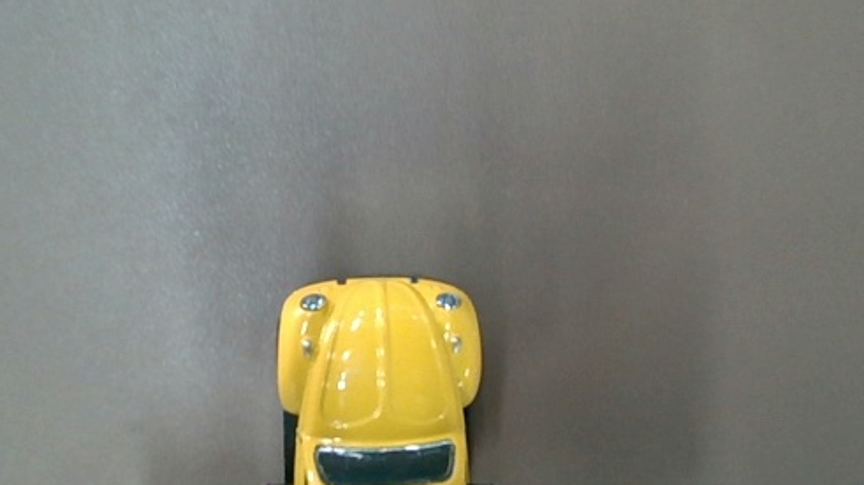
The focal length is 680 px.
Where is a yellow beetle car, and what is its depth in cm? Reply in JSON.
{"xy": [377, 352], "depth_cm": 14.8}
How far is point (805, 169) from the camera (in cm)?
18.0
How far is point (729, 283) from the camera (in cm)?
17.9
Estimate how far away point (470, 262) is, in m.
0.173
